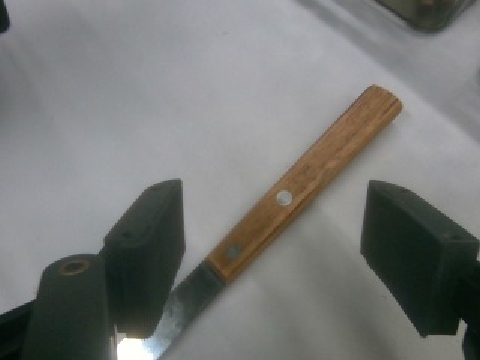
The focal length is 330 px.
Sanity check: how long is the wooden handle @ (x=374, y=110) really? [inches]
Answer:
4
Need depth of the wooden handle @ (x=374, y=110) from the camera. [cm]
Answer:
13
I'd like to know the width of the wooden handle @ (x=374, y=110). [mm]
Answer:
13
